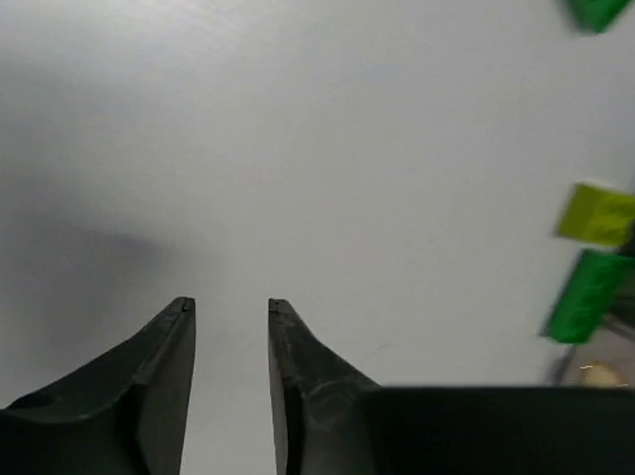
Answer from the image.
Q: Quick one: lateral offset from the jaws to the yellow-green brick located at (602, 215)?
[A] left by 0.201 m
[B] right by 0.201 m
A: [B]
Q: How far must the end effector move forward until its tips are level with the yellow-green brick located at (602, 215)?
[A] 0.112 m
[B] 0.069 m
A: [A]
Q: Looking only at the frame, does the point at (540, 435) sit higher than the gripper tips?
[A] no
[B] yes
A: [A]
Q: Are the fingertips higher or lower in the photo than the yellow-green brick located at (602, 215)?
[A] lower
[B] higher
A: [A]
